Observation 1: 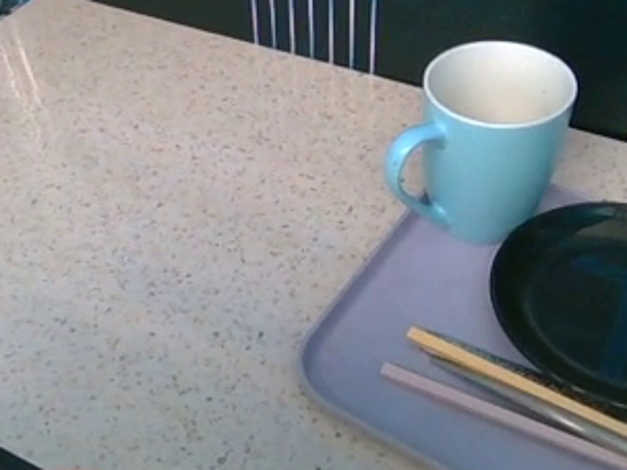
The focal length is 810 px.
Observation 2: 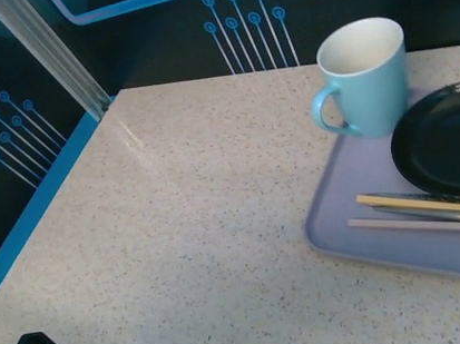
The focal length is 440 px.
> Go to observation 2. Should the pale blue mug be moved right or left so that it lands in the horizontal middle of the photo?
left
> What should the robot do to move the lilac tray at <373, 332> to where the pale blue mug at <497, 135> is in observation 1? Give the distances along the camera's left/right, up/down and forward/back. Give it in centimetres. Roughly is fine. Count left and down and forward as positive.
[-6, -11, -4]
